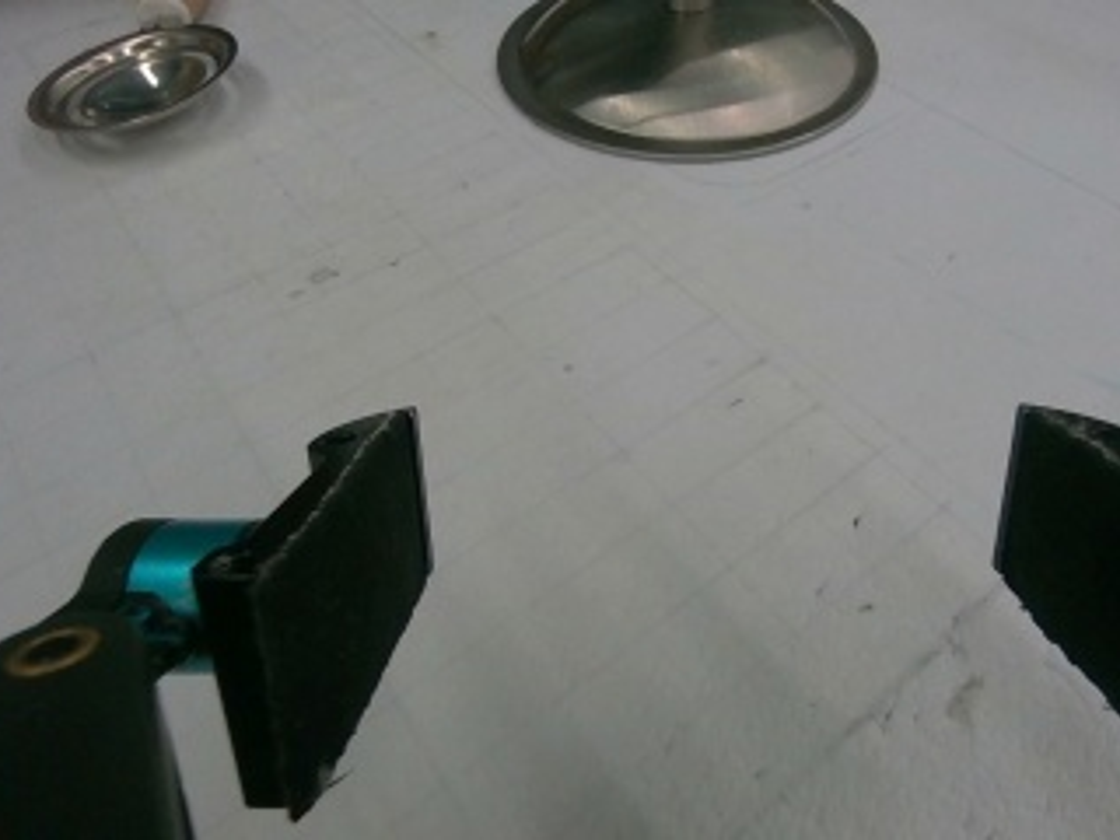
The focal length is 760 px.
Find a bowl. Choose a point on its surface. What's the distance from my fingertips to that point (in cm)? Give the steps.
Where the fingertips would meet: pixel (692, 463), depth ≈ 11.2 cm
Bowl: pixel (134, 71), depth ≈ 28.6 cm
Ahead = object depth - fingertip depth = 28.6 - 11.2 = 17.4 cm
Right of the fingertips ≈ -19.7 cm
Down from the fingertips ≈ -13.8 cm
Distance = √(ahead² + right² + down²) = √(17.4² + (-19.7)² + (-13.8)²) = 29.7 cm
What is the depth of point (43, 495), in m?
0.180
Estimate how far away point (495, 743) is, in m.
0.143
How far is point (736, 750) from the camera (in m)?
0.142
